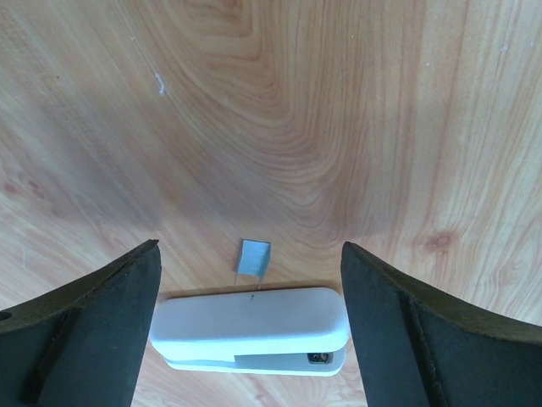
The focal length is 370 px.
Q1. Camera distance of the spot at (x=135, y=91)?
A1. About 107 mm from the camera.

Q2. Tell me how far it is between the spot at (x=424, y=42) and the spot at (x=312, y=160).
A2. Best guess: 47 mm.

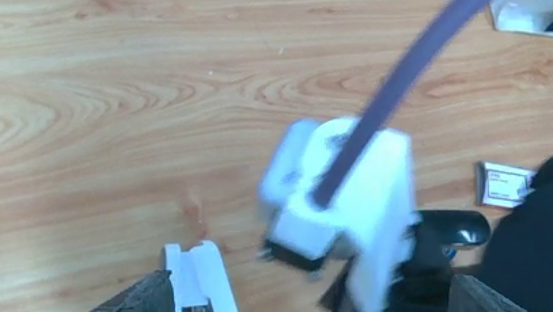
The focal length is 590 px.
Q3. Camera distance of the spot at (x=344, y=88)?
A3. About 508 mm from the camera.

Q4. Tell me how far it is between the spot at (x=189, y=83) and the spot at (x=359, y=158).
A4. Best guess: 307 mm.

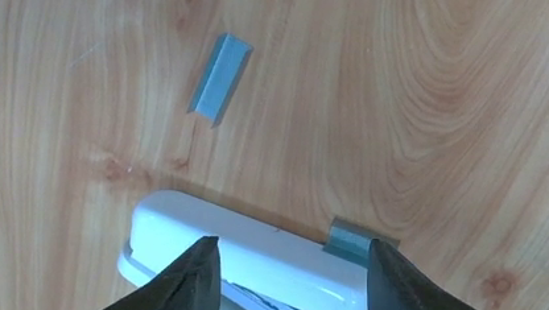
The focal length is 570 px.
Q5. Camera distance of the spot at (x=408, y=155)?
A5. About 216 mm from the camera.

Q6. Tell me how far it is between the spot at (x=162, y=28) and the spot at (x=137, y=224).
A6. Best guess: 81 mm.

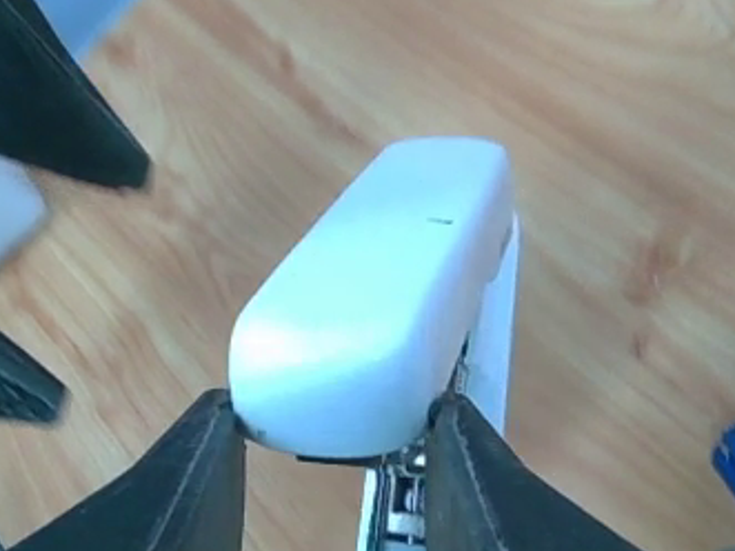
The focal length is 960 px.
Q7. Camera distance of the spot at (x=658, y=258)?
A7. About 373 mm from the camera.

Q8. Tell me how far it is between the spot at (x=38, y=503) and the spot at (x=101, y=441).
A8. Best guess: 41 mm.

